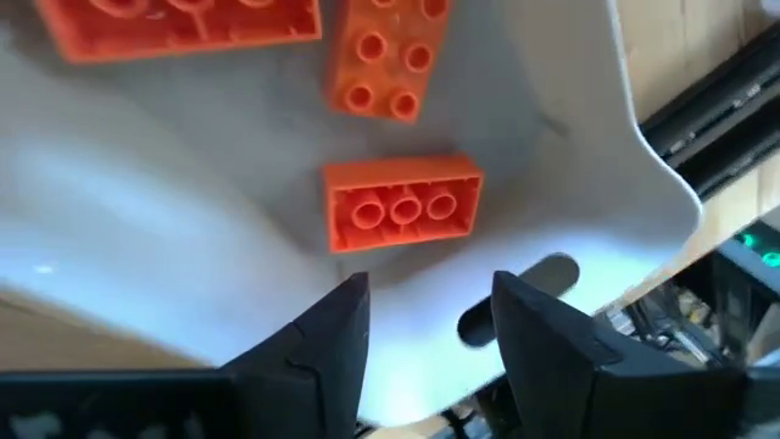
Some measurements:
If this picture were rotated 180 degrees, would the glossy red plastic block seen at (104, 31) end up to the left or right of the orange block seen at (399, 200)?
right
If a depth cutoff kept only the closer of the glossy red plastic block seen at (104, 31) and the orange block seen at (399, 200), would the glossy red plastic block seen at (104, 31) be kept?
yes
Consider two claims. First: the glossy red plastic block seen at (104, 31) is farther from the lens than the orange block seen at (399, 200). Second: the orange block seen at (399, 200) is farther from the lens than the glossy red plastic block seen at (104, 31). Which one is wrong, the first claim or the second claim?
the first claim
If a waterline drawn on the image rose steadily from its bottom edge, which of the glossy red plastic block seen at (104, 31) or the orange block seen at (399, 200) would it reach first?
the orange block
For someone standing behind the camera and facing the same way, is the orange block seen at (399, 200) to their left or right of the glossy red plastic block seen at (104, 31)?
right
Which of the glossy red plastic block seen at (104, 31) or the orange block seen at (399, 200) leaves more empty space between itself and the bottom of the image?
the glossy red plastic block
